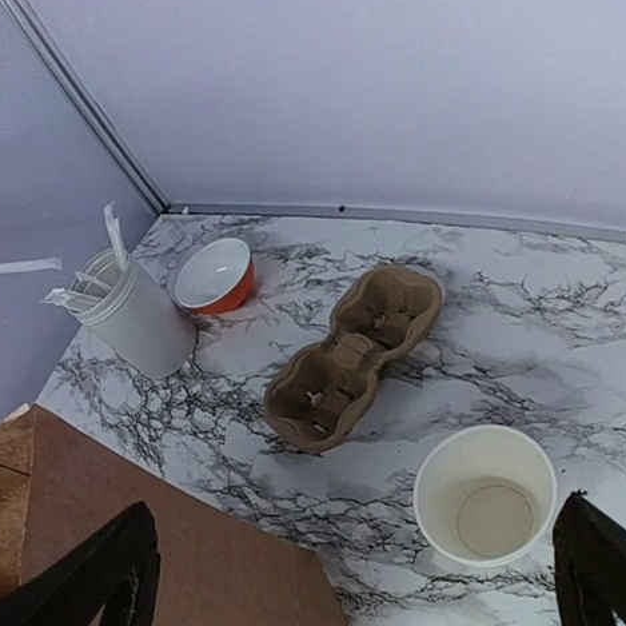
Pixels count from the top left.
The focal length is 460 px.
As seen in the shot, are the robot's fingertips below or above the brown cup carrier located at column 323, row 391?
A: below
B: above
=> A
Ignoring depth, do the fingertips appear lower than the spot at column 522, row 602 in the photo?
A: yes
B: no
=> B
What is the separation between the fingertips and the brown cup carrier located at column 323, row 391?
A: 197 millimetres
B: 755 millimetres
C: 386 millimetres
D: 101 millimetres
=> C
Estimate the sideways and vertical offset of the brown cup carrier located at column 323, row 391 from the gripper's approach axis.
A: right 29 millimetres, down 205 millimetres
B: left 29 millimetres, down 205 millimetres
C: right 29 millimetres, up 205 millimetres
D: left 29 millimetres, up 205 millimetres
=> B
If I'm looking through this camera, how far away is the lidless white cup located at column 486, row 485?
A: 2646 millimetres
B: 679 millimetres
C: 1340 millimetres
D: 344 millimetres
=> D
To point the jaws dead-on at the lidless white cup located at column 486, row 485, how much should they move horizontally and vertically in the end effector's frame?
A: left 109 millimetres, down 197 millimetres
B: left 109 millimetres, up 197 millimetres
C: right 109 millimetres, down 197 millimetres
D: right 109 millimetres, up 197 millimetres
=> C
